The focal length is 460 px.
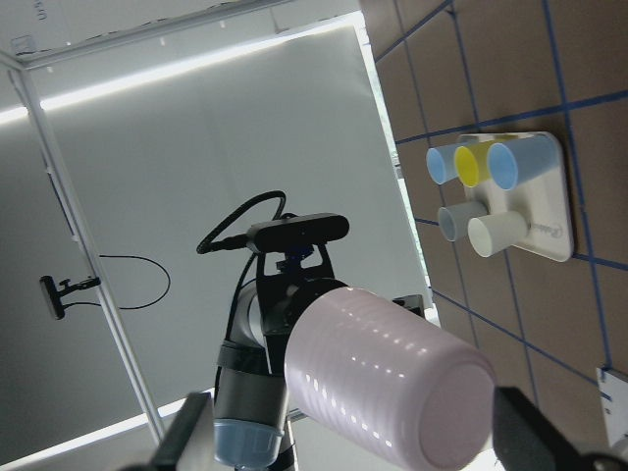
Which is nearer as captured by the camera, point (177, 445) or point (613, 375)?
point (177, 445)

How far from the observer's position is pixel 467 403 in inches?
8.61

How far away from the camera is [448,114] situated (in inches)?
39.07

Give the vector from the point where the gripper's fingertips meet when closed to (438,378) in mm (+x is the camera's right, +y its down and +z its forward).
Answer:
(44, 7, 47)

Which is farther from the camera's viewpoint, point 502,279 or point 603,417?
point 502,279

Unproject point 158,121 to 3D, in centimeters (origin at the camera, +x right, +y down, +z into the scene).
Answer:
(-68.0, -49.4, 196.9)

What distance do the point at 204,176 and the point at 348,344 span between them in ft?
6.240

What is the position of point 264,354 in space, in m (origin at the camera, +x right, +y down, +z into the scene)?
(-0.052, 0.121, 0.463)

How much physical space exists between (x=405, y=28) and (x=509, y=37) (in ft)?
1.253

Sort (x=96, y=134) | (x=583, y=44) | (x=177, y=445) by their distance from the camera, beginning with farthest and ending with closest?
1. (x=96, y=134)
2. (x=583, y=44)
3. (x=177, y=445)

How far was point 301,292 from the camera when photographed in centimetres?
34.6

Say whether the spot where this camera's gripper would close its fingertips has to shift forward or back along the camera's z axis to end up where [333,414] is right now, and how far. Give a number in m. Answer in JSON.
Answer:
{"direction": "forward", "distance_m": 0.076}

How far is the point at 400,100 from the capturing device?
121.8 cm

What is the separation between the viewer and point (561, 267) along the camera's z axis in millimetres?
787

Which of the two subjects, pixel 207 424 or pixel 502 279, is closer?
pixel 207 424

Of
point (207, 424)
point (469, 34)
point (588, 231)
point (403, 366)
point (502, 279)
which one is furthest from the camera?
point (502, 279)

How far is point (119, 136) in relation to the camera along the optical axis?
194.8 centimetres

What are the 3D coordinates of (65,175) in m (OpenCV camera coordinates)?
(-0.667, -0.161, 1.212)

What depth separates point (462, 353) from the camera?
8.48 inches

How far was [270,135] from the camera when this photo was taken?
6.754ft

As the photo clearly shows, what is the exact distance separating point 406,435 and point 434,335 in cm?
5.0

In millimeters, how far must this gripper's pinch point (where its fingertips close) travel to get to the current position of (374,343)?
72

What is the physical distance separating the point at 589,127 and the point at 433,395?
58.0 centimetres

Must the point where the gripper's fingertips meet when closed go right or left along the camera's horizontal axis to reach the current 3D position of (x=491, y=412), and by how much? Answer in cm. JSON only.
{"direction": "right", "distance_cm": 7.6}

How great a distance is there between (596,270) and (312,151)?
1.533 m

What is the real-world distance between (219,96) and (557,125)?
1590 millimetres

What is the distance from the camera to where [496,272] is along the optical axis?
1.019 metres
